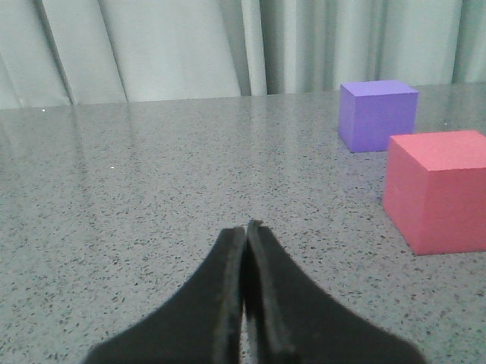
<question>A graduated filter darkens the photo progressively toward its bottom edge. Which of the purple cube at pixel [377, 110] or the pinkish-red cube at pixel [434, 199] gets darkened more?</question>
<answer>the pinkish-red cube</answer>
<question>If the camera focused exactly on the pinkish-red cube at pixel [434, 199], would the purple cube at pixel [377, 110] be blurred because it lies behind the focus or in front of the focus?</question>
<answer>behind the focus</answer>
